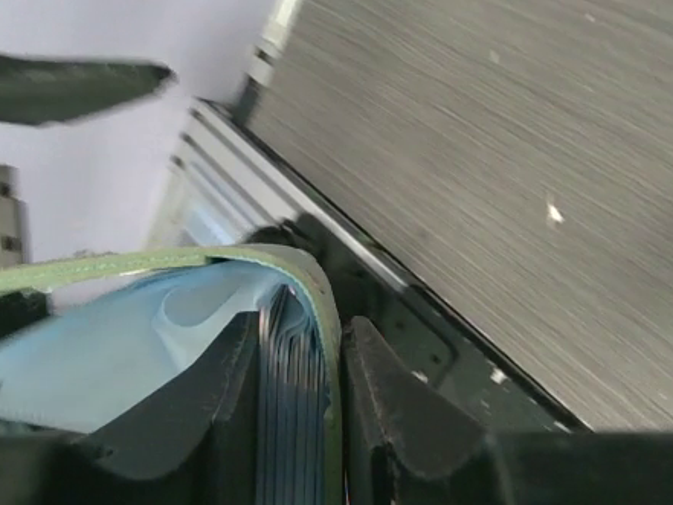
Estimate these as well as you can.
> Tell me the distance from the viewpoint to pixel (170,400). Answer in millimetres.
Roughly 94mm from the viewpoint.
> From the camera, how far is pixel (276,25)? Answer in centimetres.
Estimated at 66.7cm.
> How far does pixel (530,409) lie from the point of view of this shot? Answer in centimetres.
Maybe 45.2cm.
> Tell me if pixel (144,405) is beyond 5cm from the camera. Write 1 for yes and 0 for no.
1
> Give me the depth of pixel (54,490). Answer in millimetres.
I'd say 39mm.
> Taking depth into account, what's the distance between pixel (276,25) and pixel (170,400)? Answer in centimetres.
Estimated: 62.7cm.
